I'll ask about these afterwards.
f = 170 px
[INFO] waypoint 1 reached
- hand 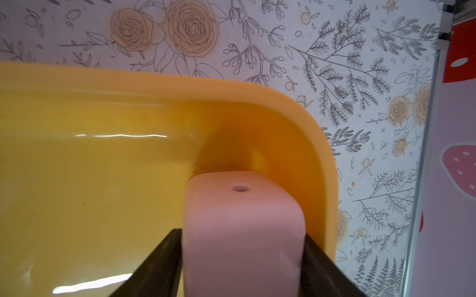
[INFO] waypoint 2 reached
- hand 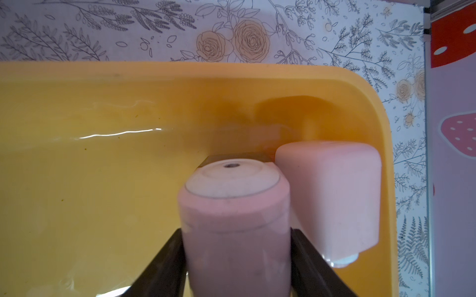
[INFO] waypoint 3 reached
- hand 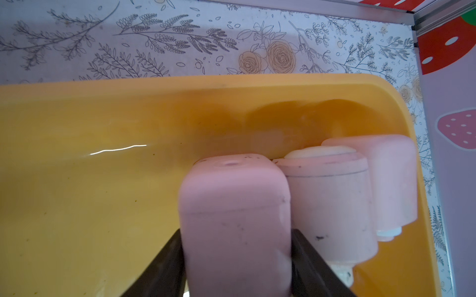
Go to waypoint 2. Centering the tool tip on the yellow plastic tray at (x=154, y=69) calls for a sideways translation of 1.5 inches left.
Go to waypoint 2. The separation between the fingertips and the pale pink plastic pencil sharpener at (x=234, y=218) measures 1.6 inches.
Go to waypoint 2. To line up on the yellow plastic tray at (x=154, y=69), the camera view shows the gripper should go up.
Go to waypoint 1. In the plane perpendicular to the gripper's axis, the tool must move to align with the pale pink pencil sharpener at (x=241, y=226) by 0.1 inches right and 1.2 inches up.
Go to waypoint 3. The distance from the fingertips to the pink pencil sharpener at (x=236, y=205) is 1.5 inches.
